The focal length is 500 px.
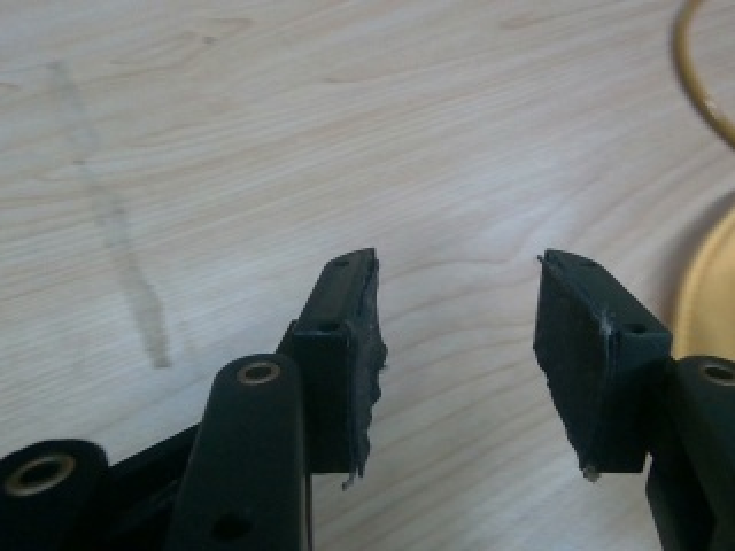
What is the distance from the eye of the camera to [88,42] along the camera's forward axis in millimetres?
232

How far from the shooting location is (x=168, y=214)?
0.629 feet

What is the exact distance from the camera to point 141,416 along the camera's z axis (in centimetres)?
15.9

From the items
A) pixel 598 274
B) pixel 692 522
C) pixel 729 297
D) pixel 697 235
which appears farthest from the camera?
pixel 697 235

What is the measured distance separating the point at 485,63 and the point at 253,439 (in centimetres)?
21.4

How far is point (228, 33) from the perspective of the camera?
234 millimetres

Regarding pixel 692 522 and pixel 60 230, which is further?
pixel 60 230

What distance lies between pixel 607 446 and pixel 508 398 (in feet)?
0.28

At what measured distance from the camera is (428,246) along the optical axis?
183 mm

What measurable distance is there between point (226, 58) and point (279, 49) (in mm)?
24

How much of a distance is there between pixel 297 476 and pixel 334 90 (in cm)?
19.2

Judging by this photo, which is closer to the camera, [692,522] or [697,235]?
[692,522]

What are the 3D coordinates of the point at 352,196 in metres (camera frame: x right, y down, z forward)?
(-0.005, -0.031, 0.194)

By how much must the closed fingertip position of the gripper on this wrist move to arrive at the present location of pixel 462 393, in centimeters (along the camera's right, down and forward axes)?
(1.1, 3.1, 4.7)

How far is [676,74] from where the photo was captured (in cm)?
22.1

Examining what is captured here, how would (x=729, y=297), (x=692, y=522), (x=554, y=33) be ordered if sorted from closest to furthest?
1. (x=692, y=522)
2. (x=729, y=297)
3. (x=554, y=33)

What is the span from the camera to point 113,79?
0.22 metres

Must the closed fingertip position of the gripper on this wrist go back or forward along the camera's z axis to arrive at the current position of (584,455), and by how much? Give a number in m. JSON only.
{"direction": "back", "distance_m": 0.035}

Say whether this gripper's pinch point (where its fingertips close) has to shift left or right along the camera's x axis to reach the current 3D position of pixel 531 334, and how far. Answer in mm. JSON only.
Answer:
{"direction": "right", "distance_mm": 36}

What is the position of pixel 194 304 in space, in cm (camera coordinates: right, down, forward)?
(-5.8, 1.0, 17.6)

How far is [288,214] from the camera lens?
191mm

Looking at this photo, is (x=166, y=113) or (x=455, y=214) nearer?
(x=455, y=214)

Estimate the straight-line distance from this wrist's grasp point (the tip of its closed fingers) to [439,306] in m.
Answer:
0.06

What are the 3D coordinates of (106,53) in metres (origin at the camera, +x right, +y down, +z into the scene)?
(-0.114, -0.097, 0.229)

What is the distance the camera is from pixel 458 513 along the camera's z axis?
5.64 inches

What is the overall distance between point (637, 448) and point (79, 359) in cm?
16.3
